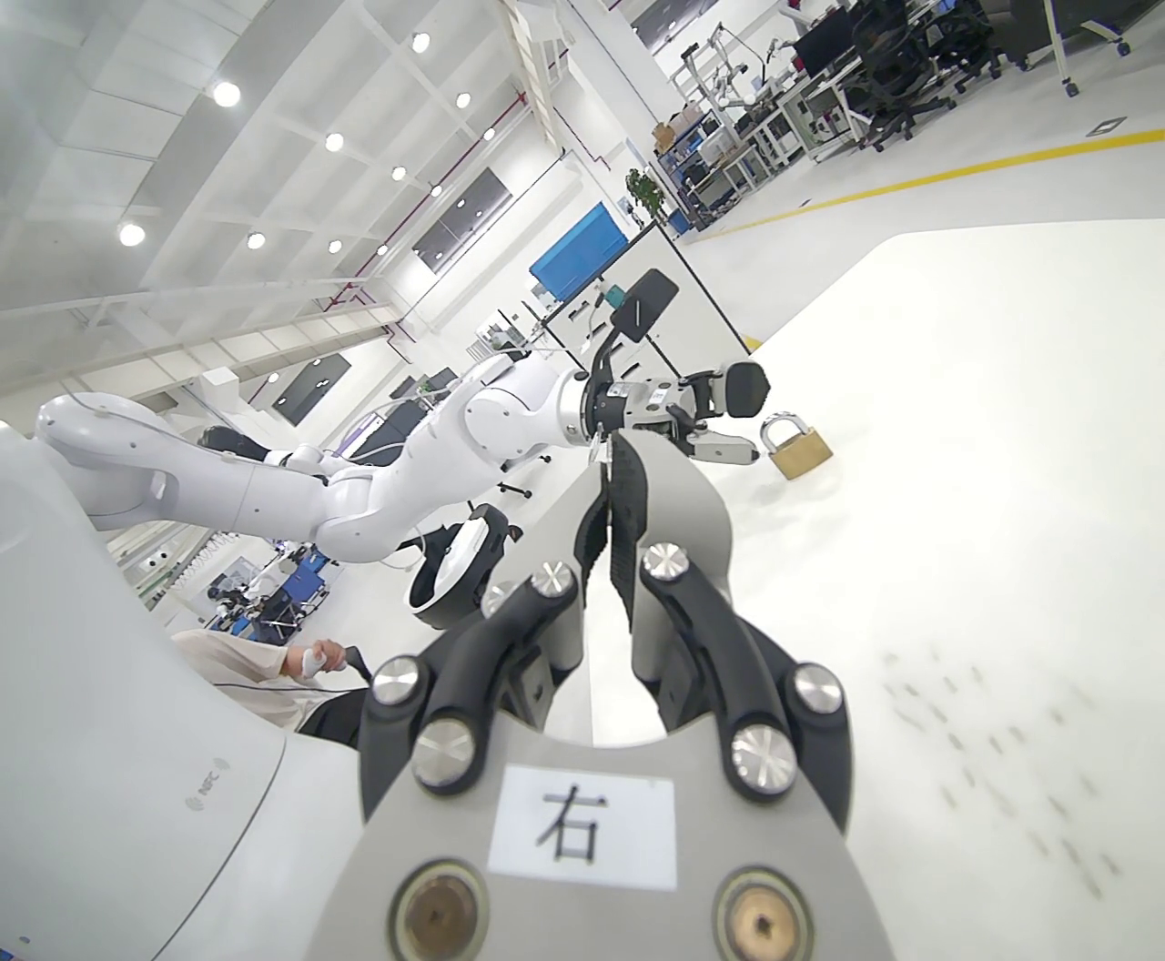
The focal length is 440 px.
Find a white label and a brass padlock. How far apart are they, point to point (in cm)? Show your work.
White label: at (564, 825), depth ≈ 5.0 cm
Brass padlock: at (803, 451), depth ≈ 37.7 cm
Gap across the image ≈ 19.5 cm
Depth gap = 37.7 − 5.0 = 32.7 cm
Total distance = √(gap across the image² + depth gap²) = √(19.5² + 32.7²) = 38.1 cm
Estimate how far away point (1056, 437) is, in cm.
24.3
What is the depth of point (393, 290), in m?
5.900
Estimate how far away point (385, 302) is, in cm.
595.5
